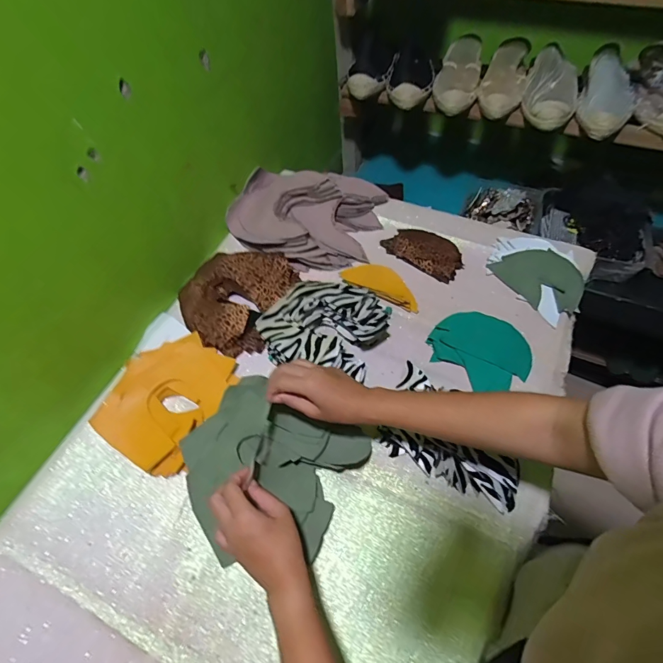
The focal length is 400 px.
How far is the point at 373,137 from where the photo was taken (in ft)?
3.830

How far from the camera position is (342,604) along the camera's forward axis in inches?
17.91

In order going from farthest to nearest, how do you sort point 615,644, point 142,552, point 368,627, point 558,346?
point 558,346, point 142,552, point 368,627, point 615,644

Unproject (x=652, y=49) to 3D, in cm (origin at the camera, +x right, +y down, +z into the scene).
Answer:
(54.3, -47.6, 67.9)

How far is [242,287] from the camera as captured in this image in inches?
26.84

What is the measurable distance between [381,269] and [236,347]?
276 millimetres

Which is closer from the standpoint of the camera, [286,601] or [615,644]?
[615,644]

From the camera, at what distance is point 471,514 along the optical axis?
0.498 meters

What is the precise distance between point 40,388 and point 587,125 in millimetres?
921

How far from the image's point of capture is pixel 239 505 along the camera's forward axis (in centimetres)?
40.6

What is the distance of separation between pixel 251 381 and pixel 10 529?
35.9 centimetres

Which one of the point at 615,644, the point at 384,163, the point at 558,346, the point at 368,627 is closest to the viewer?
the point at 615,644

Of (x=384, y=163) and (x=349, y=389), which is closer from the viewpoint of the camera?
(x=349, y=389)

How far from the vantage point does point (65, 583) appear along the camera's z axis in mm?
482

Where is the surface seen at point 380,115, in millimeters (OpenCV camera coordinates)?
(133, -591, 1100)

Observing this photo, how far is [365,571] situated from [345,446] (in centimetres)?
14.4

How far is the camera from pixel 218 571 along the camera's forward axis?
478 millimetres

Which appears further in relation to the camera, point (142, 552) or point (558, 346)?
point (558, 346)

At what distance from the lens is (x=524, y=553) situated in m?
0.468

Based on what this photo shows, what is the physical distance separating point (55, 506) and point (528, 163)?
126.1 cm

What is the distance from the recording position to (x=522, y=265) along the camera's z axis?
66.9 centimetres

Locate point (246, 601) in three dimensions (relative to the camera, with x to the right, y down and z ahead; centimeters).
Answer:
(-9.8, 31.0, 46.1)

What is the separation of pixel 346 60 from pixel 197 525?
0.889m
